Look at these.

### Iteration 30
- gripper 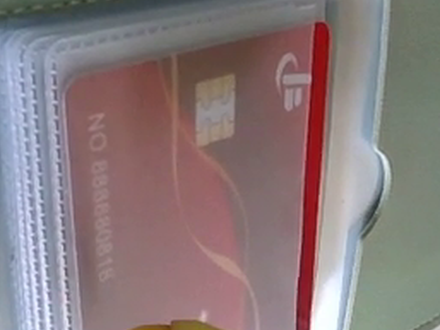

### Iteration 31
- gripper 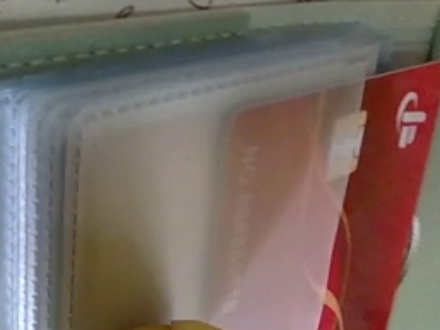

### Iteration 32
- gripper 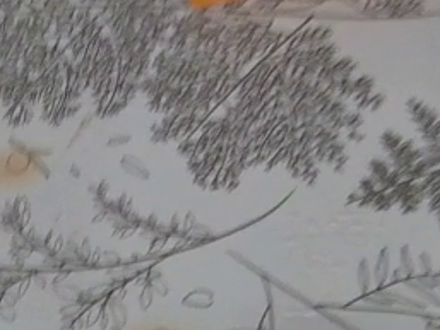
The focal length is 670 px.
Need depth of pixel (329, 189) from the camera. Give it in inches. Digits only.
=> 6.7
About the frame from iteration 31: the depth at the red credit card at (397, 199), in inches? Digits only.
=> 5.0
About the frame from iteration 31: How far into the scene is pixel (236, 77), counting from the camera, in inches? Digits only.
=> 3.3
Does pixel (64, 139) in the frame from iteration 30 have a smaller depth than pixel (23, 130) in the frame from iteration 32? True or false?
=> true
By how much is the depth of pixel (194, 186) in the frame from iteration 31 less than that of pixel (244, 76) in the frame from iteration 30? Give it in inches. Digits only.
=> 1.0
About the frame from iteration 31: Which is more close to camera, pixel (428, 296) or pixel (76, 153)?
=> pixel (76, 153)
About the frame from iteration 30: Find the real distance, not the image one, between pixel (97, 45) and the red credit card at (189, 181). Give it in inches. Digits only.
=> 1.2
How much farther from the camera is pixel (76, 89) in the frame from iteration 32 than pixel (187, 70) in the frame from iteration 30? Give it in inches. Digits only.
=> 3.4
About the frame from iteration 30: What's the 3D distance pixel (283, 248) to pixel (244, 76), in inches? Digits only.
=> 1.6
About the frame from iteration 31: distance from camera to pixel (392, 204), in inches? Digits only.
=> 4.9
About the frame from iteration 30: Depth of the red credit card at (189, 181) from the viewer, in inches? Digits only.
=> 4.4
